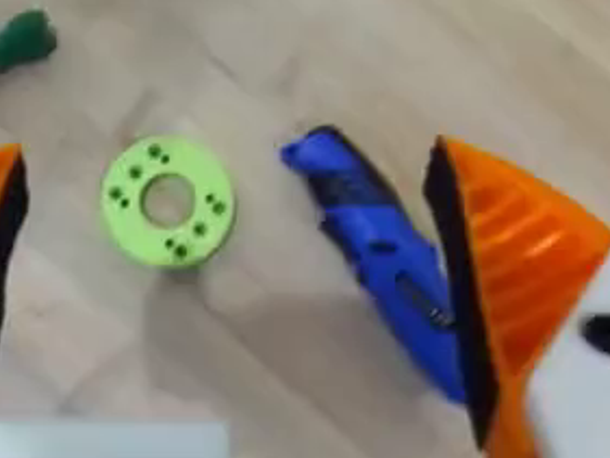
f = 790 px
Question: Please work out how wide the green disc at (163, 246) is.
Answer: roughly 86 mm

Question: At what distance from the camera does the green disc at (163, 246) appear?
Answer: That's 522 mm.

